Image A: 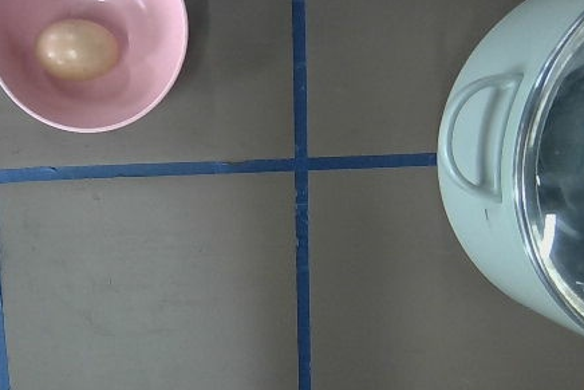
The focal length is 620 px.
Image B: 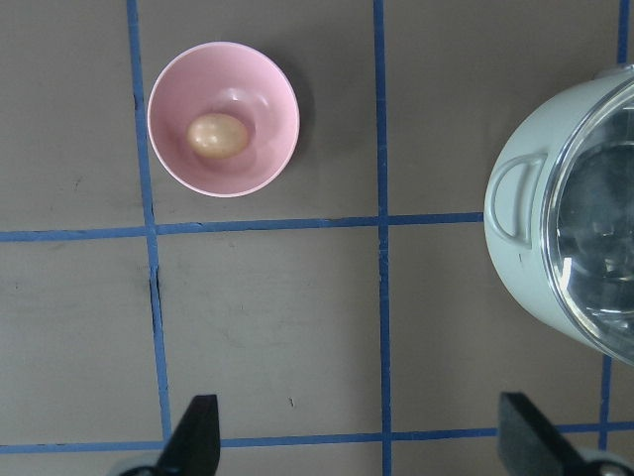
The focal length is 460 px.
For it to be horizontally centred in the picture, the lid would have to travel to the left.
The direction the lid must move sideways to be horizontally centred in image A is left.
